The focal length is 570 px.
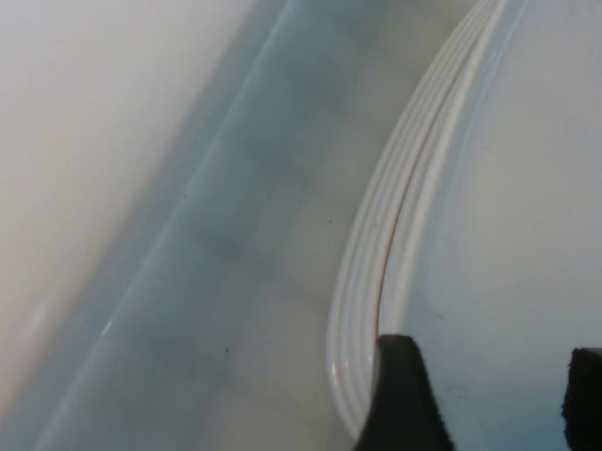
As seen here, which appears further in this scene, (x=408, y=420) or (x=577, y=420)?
(x=577, y=420)

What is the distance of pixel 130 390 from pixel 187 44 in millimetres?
123

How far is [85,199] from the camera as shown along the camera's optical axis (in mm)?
177

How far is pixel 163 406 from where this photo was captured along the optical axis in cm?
16.8

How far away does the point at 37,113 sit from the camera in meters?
0.178

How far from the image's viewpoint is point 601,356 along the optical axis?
106mm

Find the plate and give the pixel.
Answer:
(543, 219)

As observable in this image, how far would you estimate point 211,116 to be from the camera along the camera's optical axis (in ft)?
0.668

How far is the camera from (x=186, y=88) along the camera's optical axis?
20.3 cm

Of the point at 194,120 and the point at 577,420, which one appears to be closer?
the point at 577,420

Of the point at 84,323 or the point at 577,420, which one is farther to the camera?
the point at 84,323

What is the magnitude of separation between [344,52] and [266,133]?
57 mm

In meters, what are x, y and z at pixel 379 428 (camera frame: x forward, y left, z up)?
(0.085, -0.012, -0.031)

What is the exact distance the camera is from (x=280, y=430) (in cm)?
18.1

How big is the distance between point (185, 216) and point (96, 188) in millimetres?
29

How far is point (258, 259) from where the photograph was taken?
0.196 meters

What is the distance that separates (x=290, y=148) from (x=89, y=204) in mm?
76

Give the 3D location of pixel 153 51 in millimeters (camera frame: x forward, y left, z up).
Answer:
(202, 52, 62)
